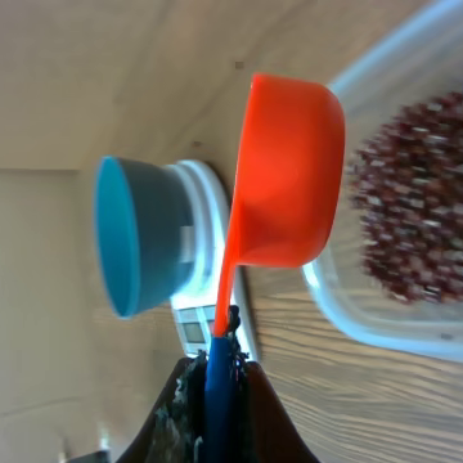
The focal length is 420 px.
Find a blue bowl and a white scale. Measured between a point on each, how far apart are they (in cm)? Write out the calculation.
Blue bowl: pixel (142, 201), depth ≈ 36.5 cm
White scale: pixel (202, 237), depth ≈ 39.8 cm
Offset in the image plane ≈ 6.0 cm
Depth offset = 39.8 - 36.5 = 3.3 cm
Straight-line distance = √(offset in the image plane² + depth offset²) = √(6.0² + 3.3²) = 6.8 cm
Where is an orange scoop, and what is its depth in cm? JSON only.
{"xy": [291, 152], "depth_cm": 11.3}
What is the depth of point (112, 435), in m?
1.010
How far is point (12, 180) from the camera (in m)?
1.059
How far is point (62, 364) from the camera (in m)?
1.099
